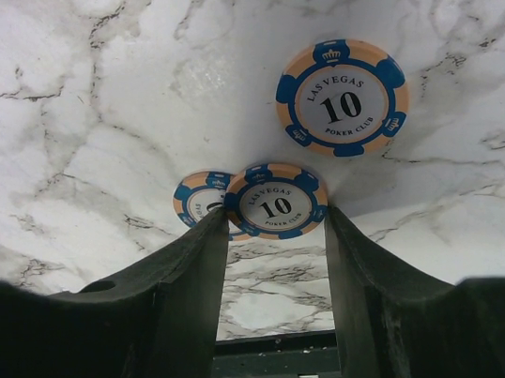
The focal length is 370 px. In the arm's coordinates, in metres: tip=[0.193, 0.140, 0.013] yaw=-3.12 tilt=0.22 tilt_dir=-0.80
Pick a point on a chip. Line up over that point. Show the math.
Chip: pixel (343, 92)
Where the gripper would land: (277, 215)
Gap right in the picture: about 0.022 m
Gap up in the picture: about 0.057 m
Picture right, in the arm's axes = (cos(yaw), sin(yaw)) = (cos(-3.12), sin(-3.12)) = (-1.000, -0.022)
Picture up, in the arm's axes = (-sin(yaw), cos(yaw)) = (0.022, -1.000)
Move = gap right * picture right + gap up * picture up = 0.022 * (-1.000, -0.022) + 0.057 * (0.022, -1.000) = (-0.021, -0.057) m
New position = tip + move = (0.193, 0.140) + (-0.021, -0.057) = (0.172, 0.083) m
Distance to move = sqrt((-0.021)^2 + (-0.057)^2) = 0.061 m
Lined up before the move (within 0.02 m)? 0.061 >= 0.02, so no
